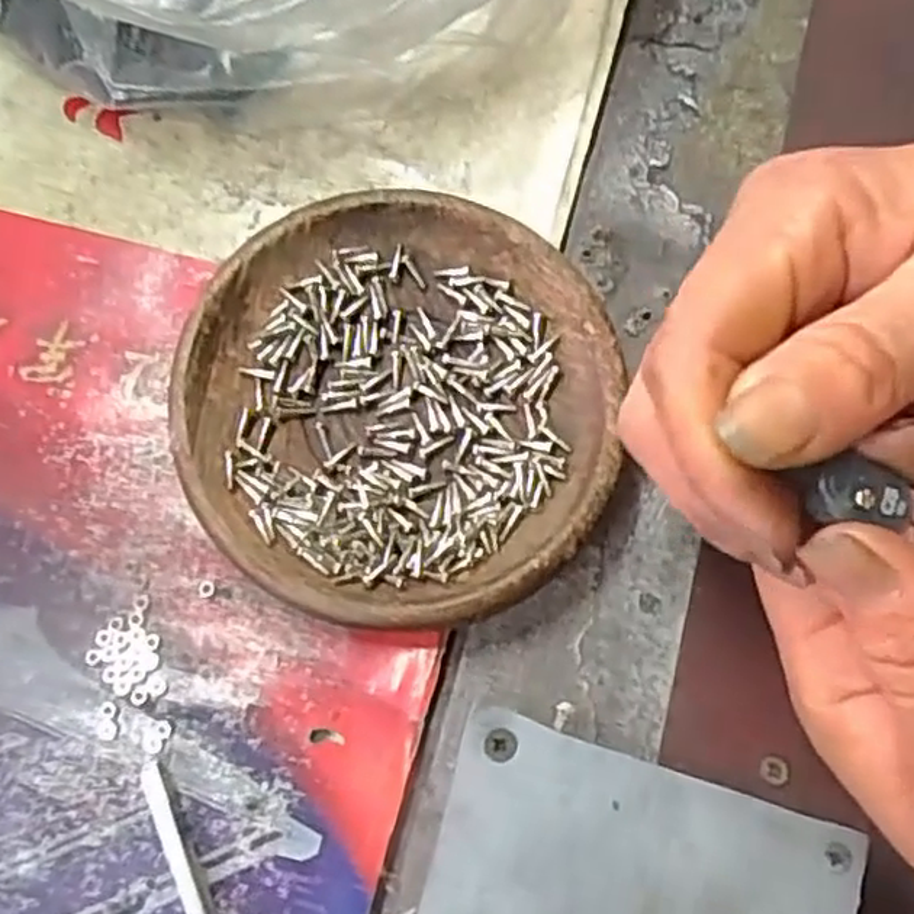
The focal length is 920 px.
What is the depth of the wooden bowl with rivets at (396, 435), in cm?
24.2
